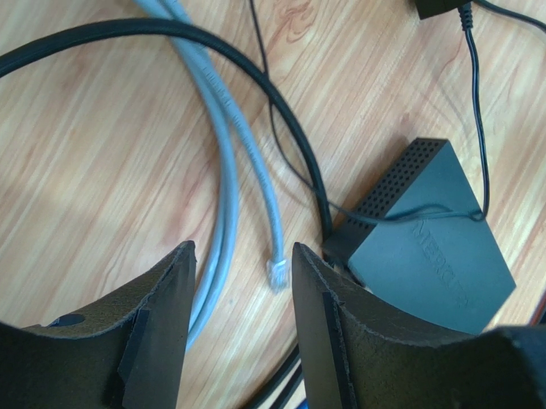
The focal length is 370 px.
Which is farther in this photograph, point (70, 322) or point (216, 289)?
point (216, 289)

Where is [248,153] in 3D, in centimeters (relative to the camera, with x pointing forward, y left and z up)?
(19.8, 1.3, 2.7)

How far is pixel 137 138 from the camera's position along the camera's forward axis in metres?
0.175

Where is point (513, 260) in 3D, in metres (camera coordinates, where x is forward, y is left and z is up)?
(0.345, -0.215, -0.050)

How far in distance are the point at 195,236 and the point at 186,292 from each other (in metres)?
0.079

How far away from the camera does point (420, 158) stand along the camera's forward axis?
9.25 inches

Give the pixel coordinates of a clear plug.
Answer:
[274, 272]

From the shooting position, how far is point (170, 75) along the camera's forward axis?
177mm

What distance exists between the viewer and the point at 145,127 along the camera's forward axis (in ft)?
0.577

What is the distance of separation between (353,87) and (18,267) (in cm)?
20.5

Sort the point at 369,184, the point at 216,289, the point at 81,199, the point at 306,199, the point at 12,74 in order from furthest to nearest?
the point at 369,184
the point at 306,199
the point at 216,289
the point at 81,199
the point at 12,74

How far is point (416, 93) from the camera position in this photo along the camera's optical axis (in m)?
0.253

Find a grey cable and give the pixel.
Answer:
[248,134]

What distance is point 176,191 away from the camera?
18.9cm

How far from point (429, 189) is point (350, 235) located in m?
0.058

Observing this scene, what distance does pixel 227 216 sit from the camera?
200 millimetres

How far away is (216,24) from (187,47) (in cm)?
2.2

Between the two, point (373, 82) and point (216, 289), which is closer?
point (216, 289)

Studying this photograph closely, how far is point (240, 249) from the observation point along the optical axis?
8.40 inches
